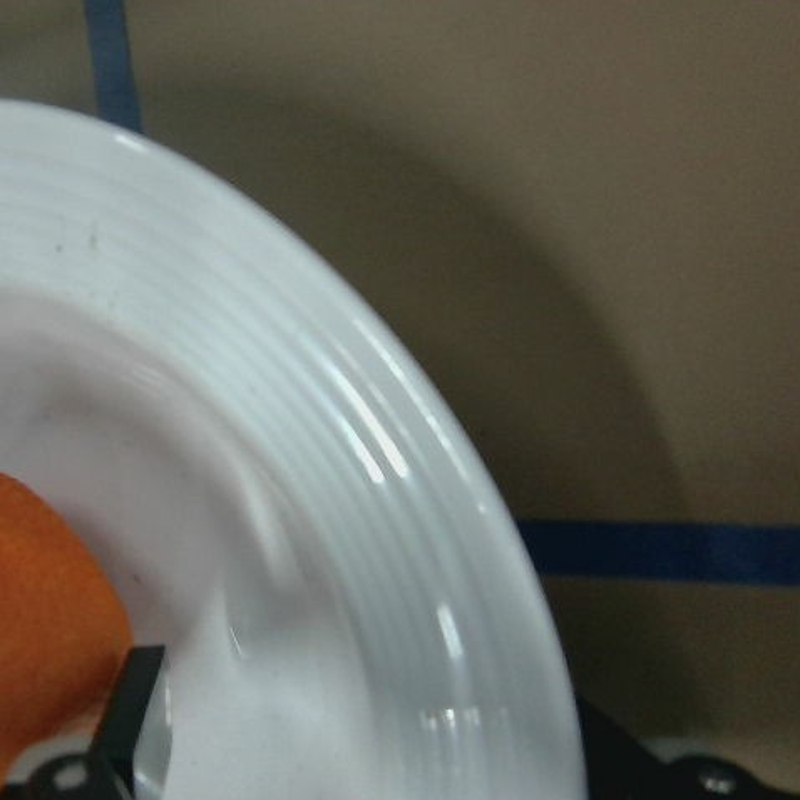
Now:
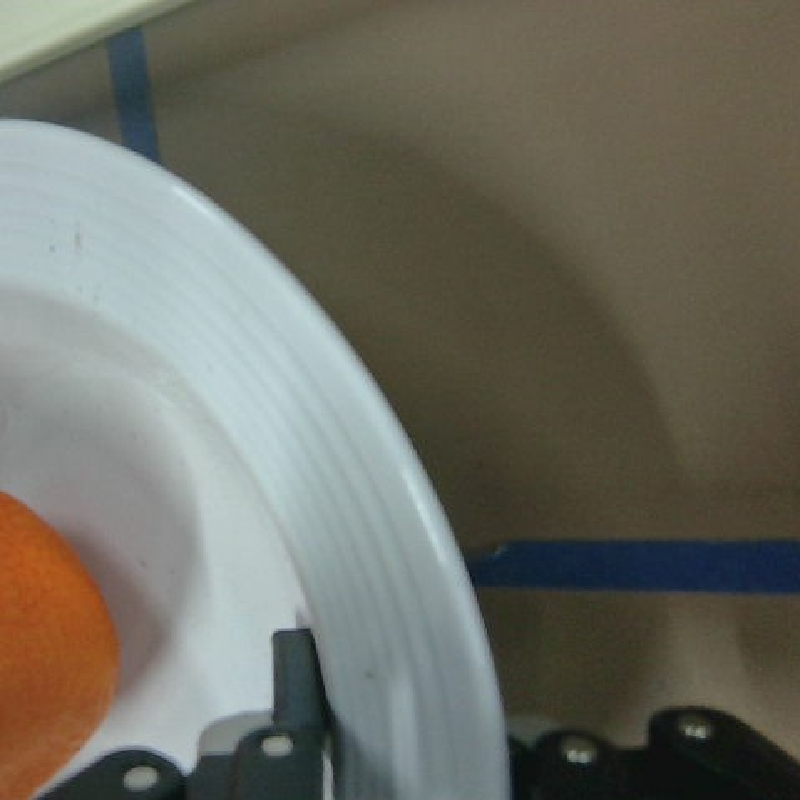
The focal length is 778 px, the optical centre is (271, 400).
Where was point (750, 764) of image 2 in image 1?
on the gripper
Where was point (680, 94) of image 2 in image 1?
out of view
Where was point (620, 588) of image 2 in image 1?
[639, 576]
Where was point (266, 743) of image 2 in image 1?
on the gripper
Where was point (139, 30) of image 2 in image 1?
out of view
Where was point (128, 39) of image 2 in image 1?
out of view
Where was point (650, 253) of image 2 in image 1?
[694, 184]
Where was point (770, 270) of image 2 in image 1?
out of view
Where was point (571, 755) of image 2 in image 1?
on the gripper
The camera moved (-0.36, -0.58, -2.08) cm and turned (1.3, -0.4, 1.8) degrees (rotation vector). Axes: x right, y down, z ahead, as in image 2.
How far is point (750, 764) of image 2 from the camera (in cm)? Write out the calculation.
Same point in image 1: it moves with the camera, so can't triangulate
Depth ~ 9.8 cm
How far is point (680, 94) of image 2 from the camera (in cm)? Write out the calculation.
Same point in image 1: out of view, so can't triangulate
Depth ~ 13.1 cm
